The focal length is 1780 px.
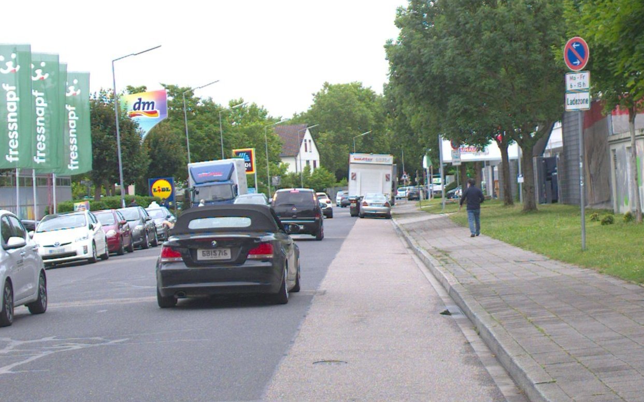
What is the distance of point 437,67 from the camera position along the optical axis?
6342cm

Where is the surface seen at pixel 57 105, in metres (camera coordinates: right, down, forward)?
(-9.02, -3.25, 60.74)

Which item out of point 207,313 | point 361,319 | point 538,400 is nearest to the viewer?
point 538,400

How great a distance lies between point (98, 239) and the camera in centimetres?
4813

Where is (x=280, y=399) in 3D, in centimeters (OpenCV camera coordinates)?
(-30, 143, 1279)

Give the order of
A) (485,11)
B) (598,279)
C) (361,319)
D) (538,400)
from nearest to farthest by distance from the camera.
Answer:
(538,400), (361,319), (598,279), (485,11)

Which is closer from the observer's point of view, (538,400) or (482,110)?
(538,400)

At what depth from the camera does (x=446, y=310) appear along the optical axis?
73.5 ft

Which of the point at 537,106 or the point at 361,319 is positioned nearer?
the point at 361,319

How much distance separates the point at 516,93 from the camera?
2430 inches

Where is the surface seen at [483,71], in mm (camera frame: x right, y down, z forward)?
(5609, -4480, 61708)

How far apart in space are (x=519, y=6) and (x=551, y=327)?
60.0 meters

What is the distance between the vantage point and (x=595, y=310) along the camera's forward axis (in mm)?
18754

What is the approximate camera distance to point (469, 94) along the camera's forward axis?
206 feet

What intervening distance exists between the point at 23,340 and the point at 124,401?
6.68 meters

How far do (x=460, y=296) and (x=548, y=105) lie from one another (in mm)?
38156

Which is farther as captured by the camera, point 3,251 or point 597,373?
point 3,251

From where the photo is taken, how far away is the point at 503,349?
16.9 meters

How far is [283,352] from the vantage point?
16647mm

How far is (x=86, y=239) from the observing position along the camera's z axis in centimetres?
4810

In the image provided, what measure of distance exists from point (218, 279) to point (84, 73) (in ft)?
141

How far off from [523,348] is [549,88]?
1855 inches

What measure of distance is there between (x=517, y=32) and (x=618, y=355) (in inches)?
1901
